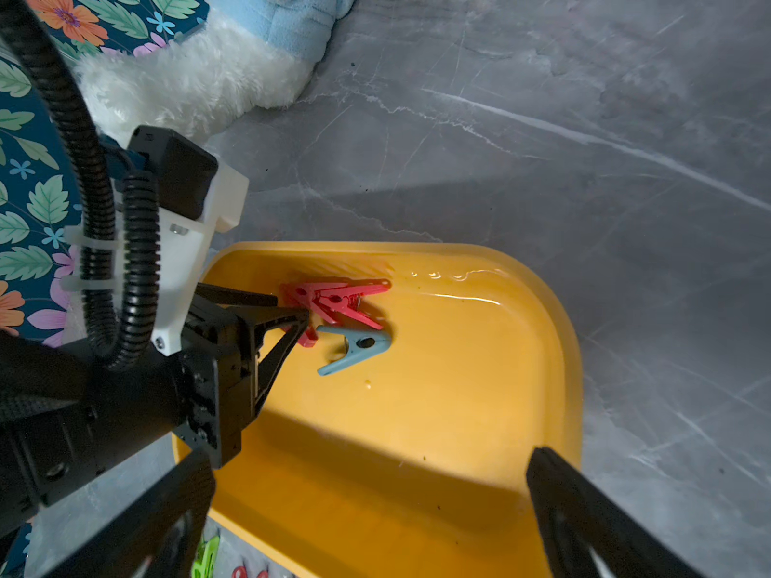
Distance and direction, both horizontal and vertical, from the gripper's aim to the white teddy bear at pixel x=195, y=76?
Slide 0.118 m left and 0.107 m up.
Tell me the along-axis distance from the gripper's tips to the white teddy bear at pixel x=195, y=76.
0.196 m.
